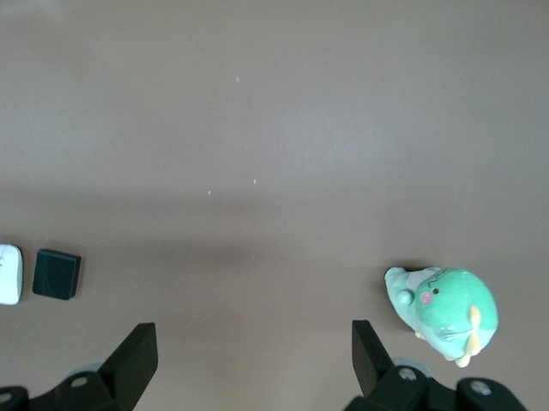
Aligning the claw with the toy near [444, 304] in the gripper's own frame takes 240 millimetres right and 104 millimetres down.
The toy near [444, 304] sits 444 millimetres from the camera.
